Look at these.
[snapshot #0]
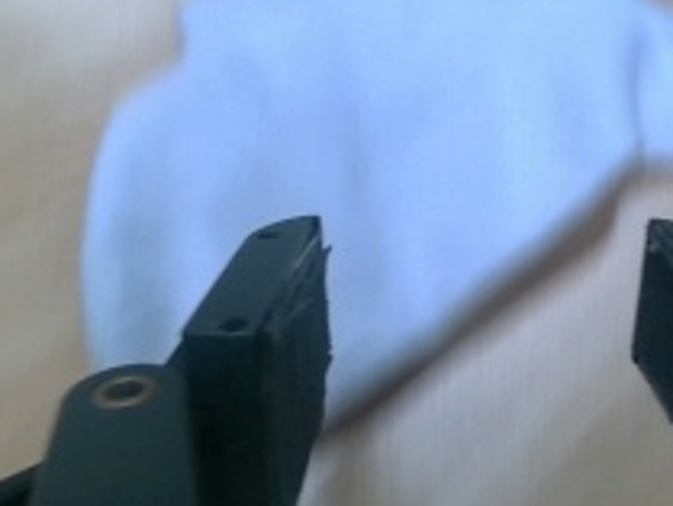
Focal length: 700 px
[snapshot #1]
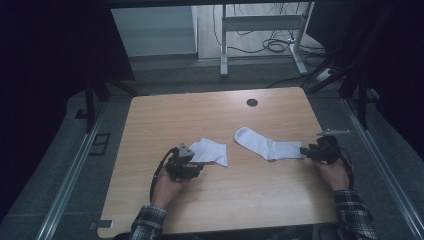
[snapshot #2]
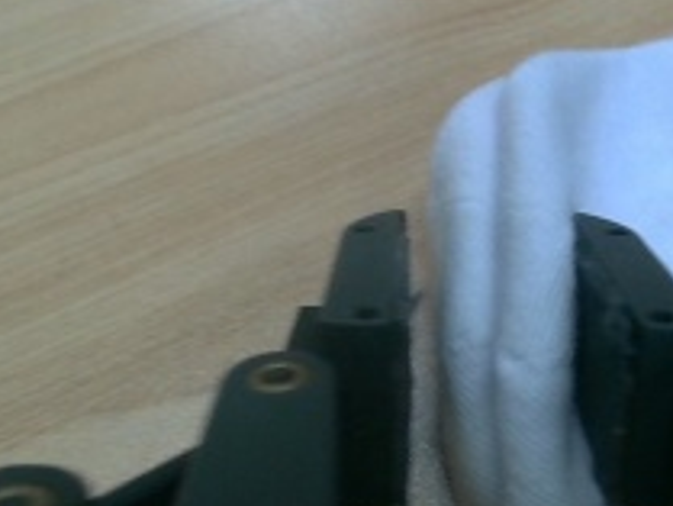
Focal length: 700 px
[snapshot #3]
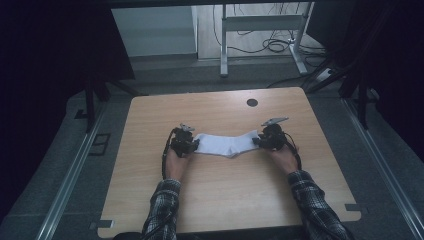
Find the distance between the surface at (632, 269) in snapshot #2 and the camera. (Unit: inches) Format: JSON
{"result_in": 3.1}

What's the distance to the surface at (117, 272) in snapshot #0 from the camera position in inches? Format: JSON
{"result_in": 5.7}

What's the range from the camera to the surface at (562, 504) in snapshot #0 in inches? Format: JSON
{"result_in": 4.8}

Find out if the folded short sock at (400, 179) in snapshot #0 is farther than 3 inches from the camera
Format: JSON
{"result": true}

